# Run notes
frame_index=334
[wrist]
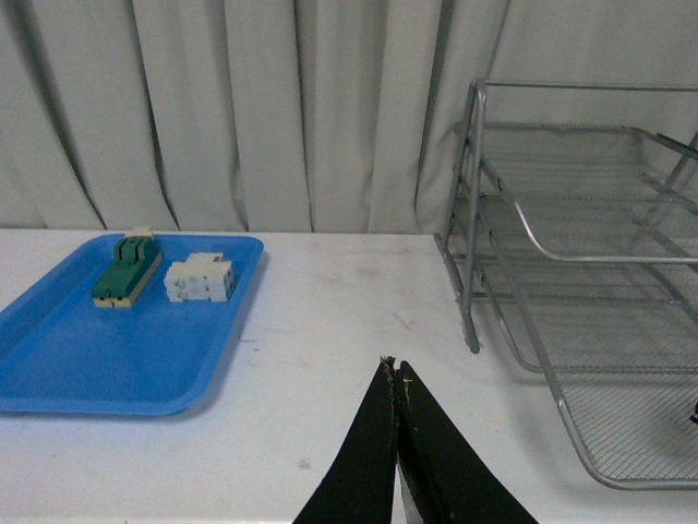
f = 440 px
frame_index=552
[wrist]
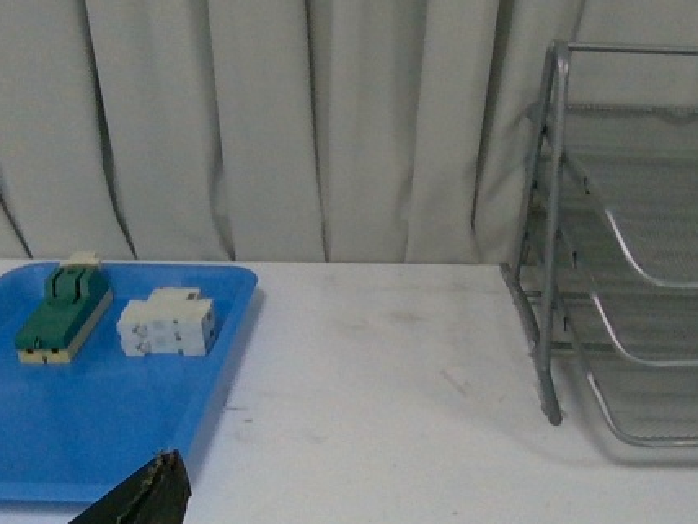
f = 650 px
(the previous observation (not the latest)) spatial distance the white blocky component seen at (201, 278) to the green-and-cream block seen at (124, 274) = 4 in.
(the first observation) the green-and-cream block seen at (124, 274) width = 2 in.
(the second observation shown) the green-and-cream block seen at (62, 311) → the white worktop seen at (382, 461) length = 13 in.
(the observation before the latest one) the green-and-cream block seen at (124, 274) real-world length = 5 in.
